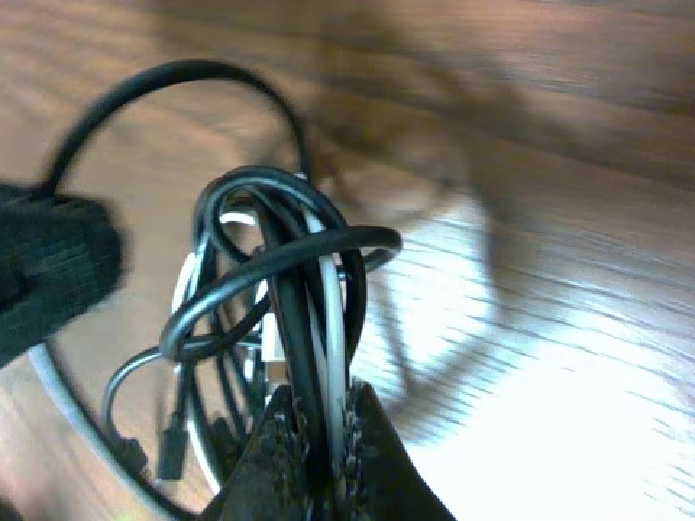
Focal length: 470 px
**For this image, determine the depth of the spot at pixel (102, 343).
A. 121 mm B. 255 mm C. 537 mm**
B. 255 mm

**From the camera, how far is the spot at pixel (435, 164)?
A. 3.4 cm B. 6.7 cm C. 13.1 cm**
C. 13.1 cm

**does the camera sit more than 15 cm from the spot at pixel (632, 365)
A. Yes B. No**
B. No

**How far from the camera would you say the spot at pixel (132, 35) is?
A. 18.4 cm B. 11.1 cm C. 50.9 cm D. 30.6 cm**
A. 18.4 cm

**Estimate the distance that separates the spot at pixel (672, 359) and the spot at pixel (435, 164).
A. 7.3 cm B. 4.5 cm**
A. 7.3 cm

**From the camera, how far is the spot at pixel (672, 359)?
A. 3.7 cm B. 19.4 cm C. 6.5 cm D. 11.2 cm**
D. 11.2 cm

